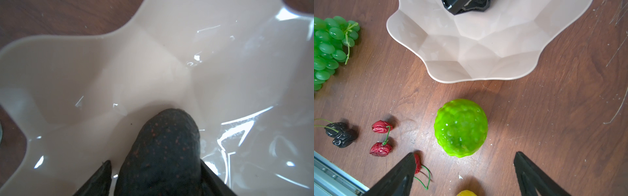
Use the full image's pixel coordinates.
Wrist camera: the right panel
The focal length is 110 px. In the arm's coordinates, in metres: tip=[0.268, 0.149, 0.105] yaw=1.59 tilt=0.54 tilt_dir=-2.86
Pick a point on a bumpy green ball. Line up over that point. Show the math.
Bumpy green ball: pixel (460, 127)
Going straight down, the gripper lands at: (468, 143)
Gap right in the image ≈ -0.008 m
Gap up in the image ≈ 0.018 m
Image right, in the arm's axes = (cos(yaw), sin(yaw)) = (cos(1.59), sin(1.59)) = (-0.019, 1.000)
Image up, in the arm's axes = (-sin(yaw), cos(yaw)) = (-1.000, -0.019)
Move = gap right · image right + gap up · image up = -0.008 · (-0.019, 1.000) + 0.018 · (-1.000, -0.019) = (-0.018, -0.008) m
Target = tip + move = (0.268, 0.149) + (-0.018, -0.008) = (0.250, 0.141) m
Length of the move = √((-0.018)² + (-0.008)²) = 0.01970 m
Lined up before moving (within 0.02 m)? 0.01970 < 0.02, so yes
